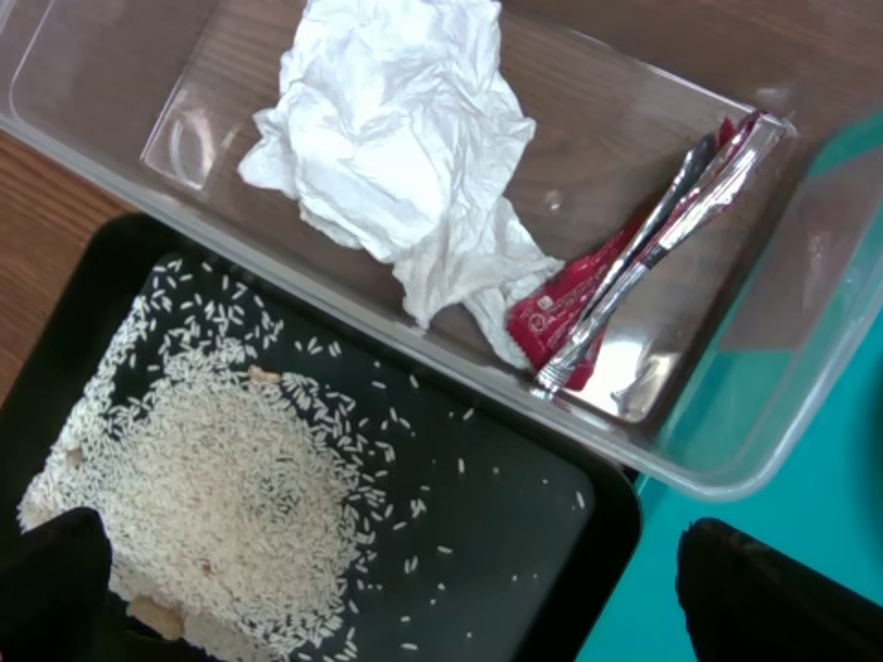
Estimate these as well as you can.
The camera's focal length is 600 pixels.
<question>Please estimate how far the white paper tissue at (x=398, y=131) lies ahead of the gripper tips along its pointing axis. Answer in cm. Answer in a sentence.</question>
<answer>In the gripper's forward direction, the gap from the tips to the white paper tissue at (x=398, y=131) measures 20.9 centimetres.</answer>
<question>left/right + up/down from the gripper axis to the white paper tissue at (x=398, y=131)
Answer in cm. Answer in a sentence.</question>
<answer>The in-plane displacement from the gripper axis to the white paper tissue at (x=398, y=131) amounts to 0.1 centimetres right and 3.6 centimetres up.</answer>
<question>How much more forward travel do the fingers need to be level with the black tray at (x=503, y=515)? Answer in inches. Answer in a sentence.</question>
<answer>Only counting the approach direction, the black tray at (x=503, y=515) is forward of the fingertip plane by 5.6 inches.</answer>
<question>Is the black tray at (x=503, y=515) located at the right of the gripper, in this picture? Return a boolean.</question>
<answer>True</answer>
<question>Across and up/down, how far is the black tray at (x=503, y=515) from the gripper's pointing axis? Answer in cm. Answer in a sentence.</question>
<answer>The alignment correction needed for the black tray at (x=503, y=515) in the tool frame is 5.0 centimetres right and 12.8 centimetres down.</answer>
